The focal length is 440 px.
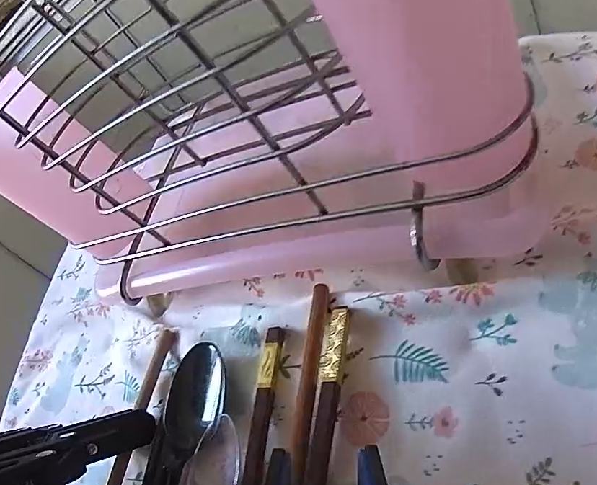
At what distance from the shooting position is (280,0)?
79.9 centimetres

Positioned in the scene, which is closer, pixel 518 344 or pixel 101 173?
pixel 518 344

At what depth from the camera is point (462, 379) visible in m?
0.150

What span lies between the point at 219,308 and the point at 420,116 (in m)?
0.151

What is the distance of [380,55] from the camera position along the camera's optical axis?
0.120m

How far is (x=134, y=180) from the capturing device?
0.259 meters

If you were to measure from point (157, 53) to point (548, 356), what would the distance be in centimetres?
98.8

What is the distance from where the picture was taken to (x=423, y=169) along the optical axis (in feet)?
0.512

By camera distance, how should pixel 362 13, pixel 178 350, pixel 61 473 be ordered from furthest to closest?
pixel 178 350, pixel 61 473, pixel 362 13

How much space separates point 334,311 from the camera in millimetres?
189

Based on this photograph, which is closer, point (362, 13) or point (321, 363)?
point (362, 13)

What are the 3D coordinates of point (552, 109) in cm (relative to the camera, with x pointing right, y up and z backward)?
(13.2, 7.9, -20.5)

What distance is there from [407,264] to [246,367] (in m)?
0.088

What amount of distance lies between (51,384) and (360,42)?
1.012ft

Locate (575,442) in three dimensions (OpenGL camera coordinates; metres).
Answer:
(0.091, -0.060, -0.114)

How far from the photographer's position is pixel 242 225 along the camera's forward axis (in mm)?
212

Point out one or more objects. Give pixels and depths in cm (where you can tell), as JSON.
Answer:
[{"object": "rack", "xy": [184, 75]}, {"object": "clear spoon", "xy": [220, 458]}, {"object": "gold-banded brown chopsticks", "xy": [324, 420], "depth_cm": 15.6}, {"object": "light chopstick", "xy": [154, 371], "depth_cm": 22.4}, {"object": "black spoon", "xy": [199, 393], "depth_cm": 19.0}]

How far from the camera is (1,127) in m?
0.183
